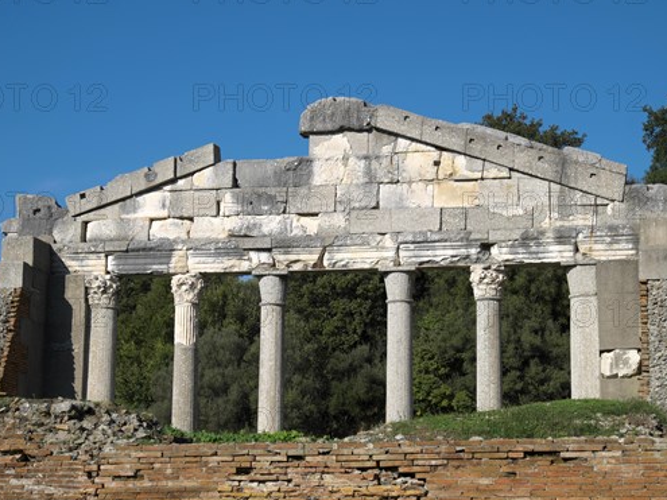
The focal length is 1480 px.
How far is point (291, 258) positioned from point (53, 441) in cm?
885

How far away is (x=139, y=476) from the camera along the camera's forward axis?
2164 cm

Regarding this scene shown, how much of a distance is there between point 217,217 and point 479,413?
24.8 ft

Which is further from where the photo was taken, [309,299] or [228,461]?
[309,299]

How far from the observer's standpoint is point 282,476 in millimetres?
21059

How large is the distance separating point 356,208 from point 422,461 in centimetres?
1031

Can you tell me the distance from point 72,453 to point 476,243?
1044cm

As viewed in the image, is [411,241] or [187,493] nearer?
[187,493]

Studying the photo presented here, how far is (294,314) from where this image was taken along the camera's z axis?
52.3 metres

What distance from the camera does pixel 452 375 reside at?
49.0 m

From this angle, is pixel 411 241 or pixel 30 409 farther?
pixel 411 241

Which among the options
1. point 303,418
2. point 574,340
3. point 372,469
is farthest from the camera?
point 303,418

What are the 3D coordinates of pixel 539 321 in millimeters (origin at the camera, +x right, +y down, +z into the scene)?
(6849, 2372, 49210)

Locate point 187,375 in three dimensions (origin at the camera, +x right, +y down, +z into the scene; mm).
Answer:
(-2998, 2582, 30480)

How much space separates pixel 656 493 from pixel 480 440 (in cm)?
255

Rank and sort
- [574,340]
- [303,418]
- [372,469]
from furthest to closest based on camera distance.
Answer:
[303,418]
[574,340]
[372,469]

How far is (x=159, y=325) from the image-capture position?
54.9m

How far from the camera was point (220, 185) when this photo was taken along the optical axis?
3103 cm

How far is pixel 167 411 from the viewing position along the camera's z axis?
4825 cm

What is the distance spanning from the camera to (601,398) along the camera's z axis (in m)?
28.0

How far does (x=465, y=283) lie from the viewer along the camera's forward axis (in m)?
52.8

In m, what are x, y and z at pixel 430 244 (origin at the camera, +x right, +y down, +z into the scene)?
(1.95, -0.11, 29.81)

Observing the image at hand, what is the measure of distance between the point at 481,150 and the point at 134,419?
9.99 meters
